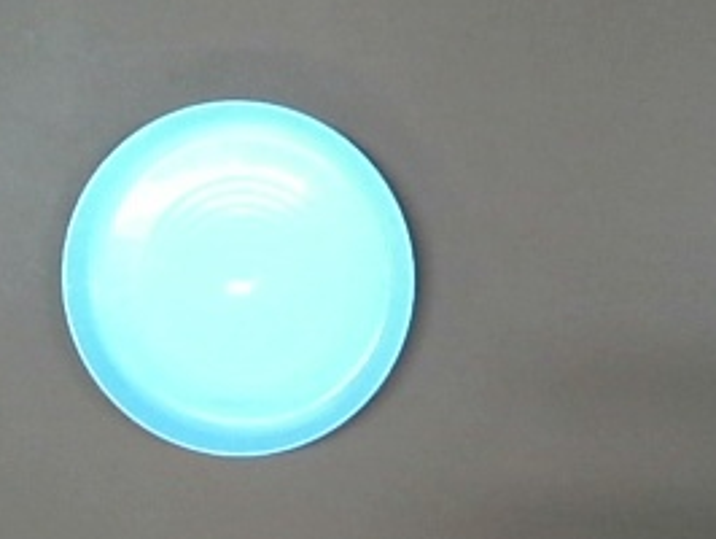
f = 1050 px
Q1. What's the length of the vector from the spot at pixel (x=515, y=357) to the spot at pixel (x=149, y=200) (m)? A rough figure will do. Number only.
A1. 0.21

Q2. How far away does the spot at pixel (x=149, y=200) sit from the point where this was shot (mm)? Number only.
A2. 561

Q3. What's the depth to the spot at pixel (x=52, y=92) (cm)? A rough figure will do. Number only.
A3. 57

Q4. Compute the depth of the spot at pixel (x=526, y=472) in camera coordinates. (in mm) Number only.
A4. 560

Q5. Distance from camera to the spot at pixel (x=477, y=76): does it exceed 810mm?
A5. No.

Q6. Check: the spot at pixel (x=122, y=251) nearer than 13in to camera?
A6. No.

